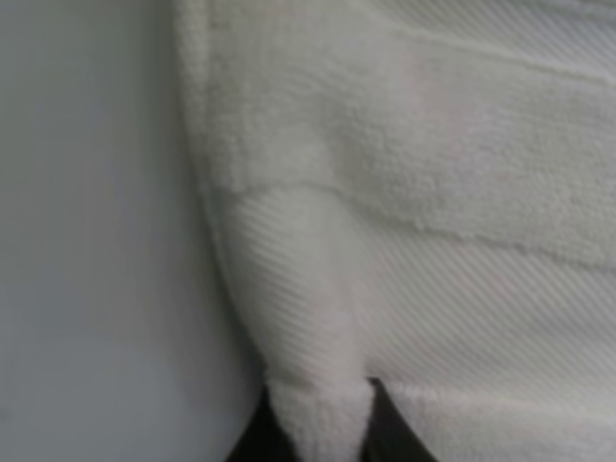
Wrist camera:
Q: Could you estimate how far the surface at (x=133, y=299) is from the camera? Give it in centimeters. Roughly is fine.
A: 11 centimeters
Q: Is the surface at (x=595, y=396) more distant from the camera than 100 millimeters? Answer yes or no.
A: yes
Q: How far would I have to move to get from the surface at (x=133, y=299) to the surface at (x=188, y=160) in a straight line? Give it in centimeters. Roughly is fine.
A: 3 centimeters
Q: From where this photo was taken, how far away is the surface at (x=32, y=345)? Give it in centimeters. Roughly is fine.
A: 12 centimeters
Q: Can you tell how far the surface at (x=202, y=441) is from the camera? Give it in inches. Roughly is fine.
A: 5 inches
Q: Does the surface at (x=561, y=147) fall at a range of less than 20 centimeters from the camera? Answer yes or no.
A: yes
